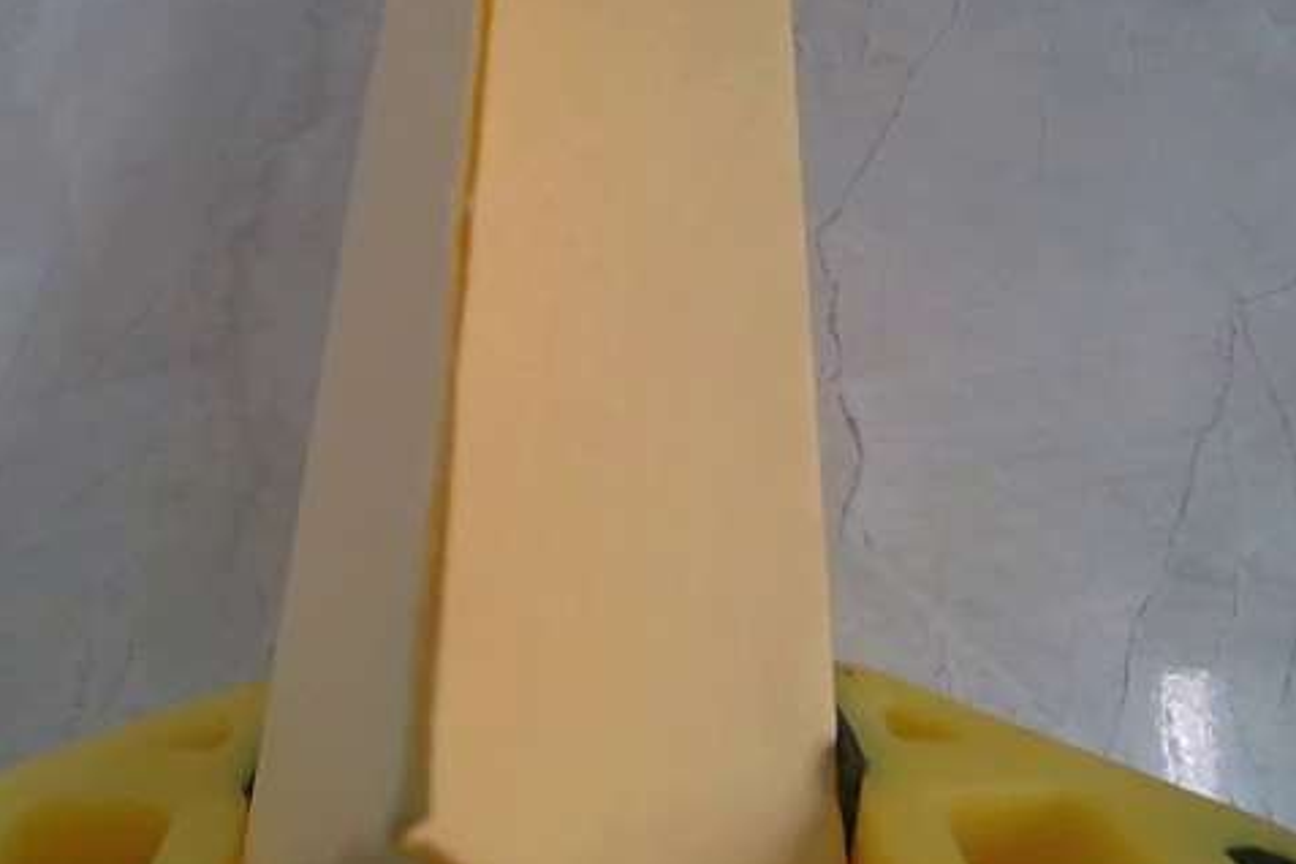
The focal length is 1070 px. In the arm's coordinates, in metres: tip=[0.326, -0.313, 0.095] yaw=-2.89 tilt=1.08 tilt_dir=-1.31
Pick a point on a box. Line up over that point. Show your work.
Box: at (615, 389)
Where the gripper would land: (553, 741)
Error right in the picture ≈ 0.005 m
Error up in the picture ≈ 0.021 m
Picture right, in the arm's axes = (cos(yaw), sin(yaw)) = (cos(-2.89), sin(-2.89)) = (-0.969, -0.249)
Picture up, in the arm's axes = (-sin(yaw), cos(yaw)) = (0.249, -0.969)
Move = error right * picture right + error up * picture up = 0.005 * (-0.969, -0.249) + 0.021 * (0.249, -0.969) = (0.000, -0.022) m
Target = tip + move = (0.326, -0.313) + (0.000, -0.022) = (0.326, -0.335) m
Distance to move = sqrt(0.000^2 + (-0.022)^2) = 0.022 m
Lined up before the move (within 0.02 m)? 0.022 >= 0.02, so no
